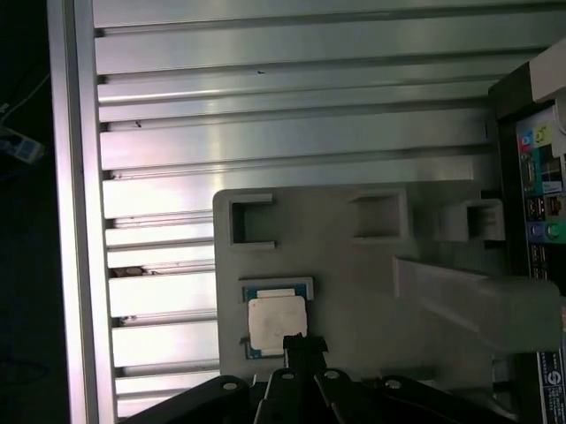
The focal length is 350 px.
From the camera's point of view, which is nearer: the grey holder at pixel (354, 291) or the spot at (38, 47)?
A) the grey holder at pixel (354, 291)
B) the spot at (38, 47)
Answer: A
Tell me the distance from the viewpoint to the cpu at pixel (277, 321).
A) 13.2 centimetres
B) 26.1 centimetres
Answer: B
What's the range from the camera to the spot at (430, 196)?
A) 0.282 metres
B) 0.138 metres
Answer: A
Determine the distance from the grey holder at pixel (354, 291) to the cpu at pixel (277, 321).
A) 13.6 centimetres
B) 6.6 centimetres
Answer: B
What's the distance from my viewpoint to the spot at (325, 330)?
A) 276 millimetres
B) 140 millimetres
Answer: A
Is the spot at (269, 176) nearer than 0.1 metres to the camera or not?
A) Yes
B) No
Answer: B
